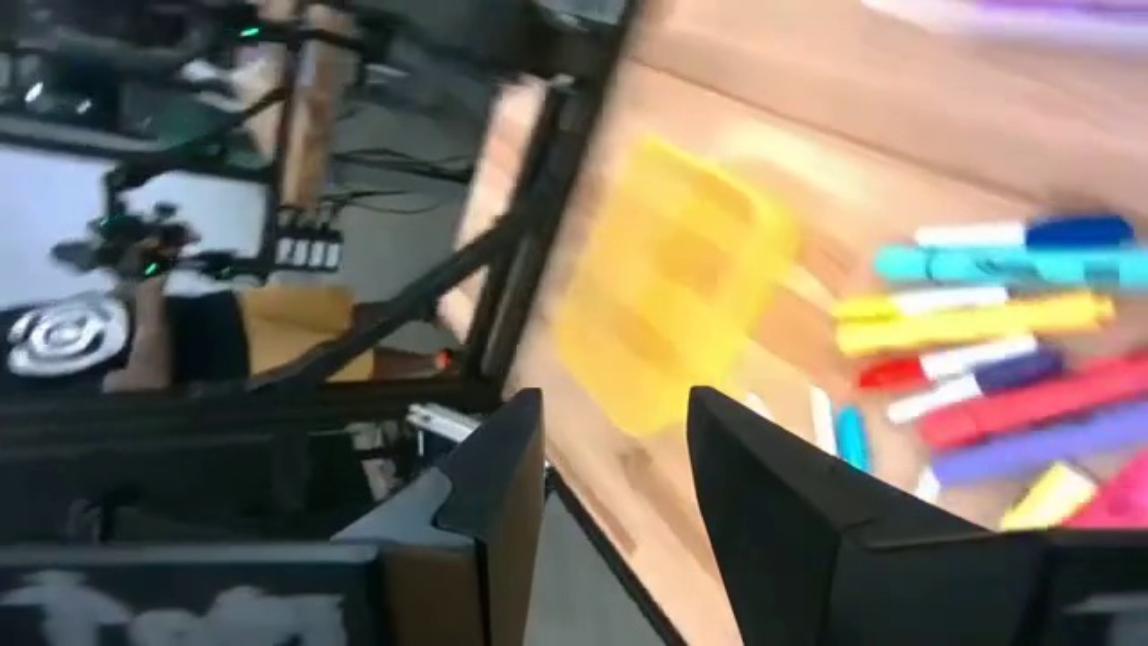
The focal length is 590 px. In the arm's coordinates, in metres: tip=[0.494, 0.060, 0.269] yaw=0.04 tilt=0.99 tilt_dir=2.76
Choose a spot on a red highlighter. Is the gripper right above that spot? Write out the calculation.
Red highlighter: pixel (1105, 383)
Spot straight below the gripper: (1074, 357)
Gap right in the picture ~ 0.014 m
Gap up in the picture ~ -0.010 m
Picture right, in the arm's axes = (cos(yaw), sin(yaw)) = (cos(0.04), sin(0.04)) = (0.999, 0.040)
Picture up, in the arm's axes = (-sin(yaw), cos(yaw)) = (-0.040, 0.999)
Move = gap right * picture right + gap up * picture up = 0.014 * (0.999, 0.040) + (-0.010) * (-0.040, 0.999) = (0.014, -0.009) m
Goal = tip + move = (0.494, 0.060) + (0.014, -0.009) = (0.508, 0.051) m
Length of the move = sqrt(0.014**2 + (-0.009)**2) = 0.017 m
Lined up (within 0.02 m)? 0.017 < 0.02, so yes
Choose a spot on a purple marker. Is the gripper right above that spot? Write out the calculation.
Purple marker: pixel (1026, 368)
Spot straight below the gripper: (1074, 357)
Gap right in the picture ~ -0.016 m
Gap up in the picture ~ -0.005 m
Picture right, in the arm's axes = (cos(yaw), sin(yaw)) = (cos(0.04), sin(0.04)) = (0.999, 0.040)
Picture up, in the arm's axes = (-sin(yaw), cos(yaw)) = (-0.040, 0.999)
Move = gap right * picture right + gap up * picture up = -0.016 * (0.999, 0.040) + (-0.005) * (-0.040, 0.999) = (-0.016, -0.006) m
Goal = tip + move = (0.494, 0.060) + (-0.016, -0.006) = (0.478, 0.054) m
Length of the move = sqrt((-0.016)**2 + (-0.006)**2) = 0.017 m
Lined up (within 0.02 m)? 0.017 < 0.02, so yes
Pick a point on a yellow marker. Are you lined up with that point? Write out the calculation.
Yellow marker: pixel (1069, 313)
Spot straight below the gripper: (1074, 357)
Gap right in the picture ~ 0.000 m
Gap up in the picture ~ 0.021 m
Picture right, in the arm's axes = (cos(yaw), sin(yaw)) = (cos(0.04), sin(0.04)) = (0.999, 0.040)
Picture up, in the arm's axes = (-sin(yaw), cos(yaw)) = (-0.040, 0.999)
Move = gap right * picture right + gap up * picture up = 0.000 * (0.999, 0.040) + 0.021 * (-0.040, 0.999) = (-0.001, 0.021) m
Goal = tip + move = (0.494, 0.060) + (-0.001, 0.021) = (0.493, 0.081) m
Length of the move = sqrt((-0.001)**2 + 0.021**2) = 0.021 m
Lined up (within 0.02 m)? 0.021 >= 0.02, so no
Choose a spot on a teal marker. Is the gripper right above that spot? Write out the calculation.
Teal marker: pixel (851, 420)
Spot straight below the gripper: (1074, 357)
Gap right in the picture ~ -0.103 m
Gap up in the picture ~ -0.043 m
Picture right, in the arm's axes = (cos(yaw), sin(yaw)) = (cos(0.04), sin(0.04)) = (0.999, 0.040)
Picture up, in the arm's axes = (-sin(yaw), cos(yaw)) = (-0.040, 0.999)
Move = gap right * picture right + gap up * picture up = -0.103 * (0.999, 0.040) + (-0.043) * (-0.040, 0.999) = (-0.101, -0.047) m
Goal = tip + move = (0.494, 0.060) + (-0.101, -0.047) = (0.393, 0.013) m
Length of the move = sqrt((-0.101)**2 + (-0.047)**2) = 0.111 m
Lined up (within 0.02 m)? 0.111 >= 0.02, so no
